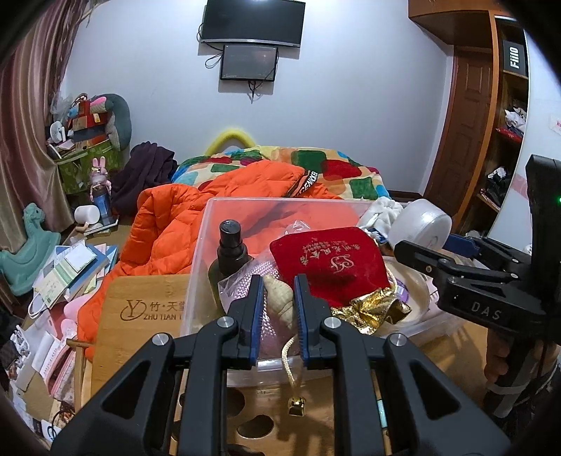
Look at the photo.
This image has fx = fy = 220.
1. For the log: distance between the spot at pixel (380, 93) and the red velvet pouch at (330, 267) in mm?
Approx. 2011 millimetres.
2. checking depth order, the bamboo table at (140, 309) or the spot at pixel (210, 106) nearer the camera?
The bamboo table at (140, 309).
